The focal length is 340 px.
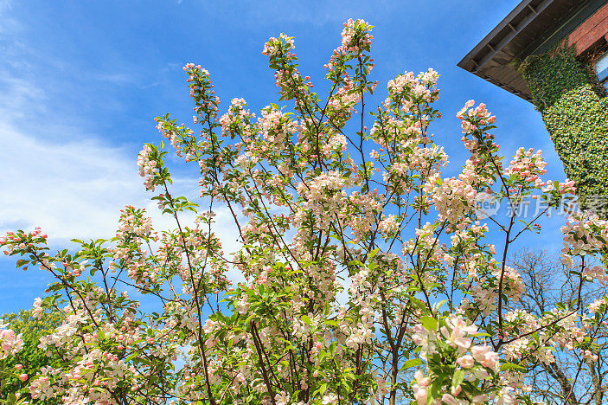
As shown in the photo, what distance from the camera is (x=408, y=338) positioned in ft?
12.6

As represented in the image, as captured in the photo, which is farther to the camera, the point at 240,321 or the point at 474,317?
the point at 474,317

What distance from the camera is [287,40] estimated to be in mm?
4330

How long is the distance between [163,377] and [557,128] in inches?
457

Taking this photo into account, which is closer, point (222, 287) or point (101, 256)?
point (101, 256)

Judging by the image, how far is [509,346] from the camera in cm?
340

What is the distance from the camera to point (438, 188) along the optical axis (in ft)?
10.3

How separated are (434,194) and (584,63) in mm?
10906

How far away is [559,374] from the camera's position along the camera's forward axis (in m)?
11.1

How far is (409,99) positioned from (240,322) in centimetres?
356

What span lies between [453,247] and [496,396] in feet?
6.28

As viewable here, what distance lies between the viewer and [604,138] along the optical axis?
8.63 meters

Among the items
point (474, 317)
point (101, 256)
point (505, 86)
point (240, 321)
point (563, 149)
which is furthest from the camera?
point (505, 86)

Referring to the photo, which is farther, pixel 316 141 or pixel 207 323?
pixel 316 141

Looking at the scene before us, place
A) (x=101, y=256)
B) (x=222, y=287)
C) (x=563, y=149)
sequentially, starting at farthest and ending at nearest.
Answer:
(x=563, y=149), (x=222, y=287), (x=101, y=256)

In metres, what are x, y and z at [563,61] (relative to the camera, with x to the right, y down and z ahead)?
(8.08, -4.40, 10.24)

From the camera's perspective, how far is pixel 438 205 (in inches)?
124

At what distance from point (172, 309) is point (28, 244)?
1464 mm

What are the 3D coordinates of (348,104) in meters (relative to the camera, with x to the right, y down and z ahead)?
(0.64, -1.41, 4.89)

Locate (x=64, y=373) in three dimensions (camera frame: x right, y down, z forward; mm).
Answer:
(-2454, 1755, 3607)

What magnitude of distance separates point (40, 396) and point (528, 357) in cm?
510

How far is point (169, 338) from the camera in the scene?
3993 mm

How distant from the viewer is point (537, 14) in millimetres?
10462
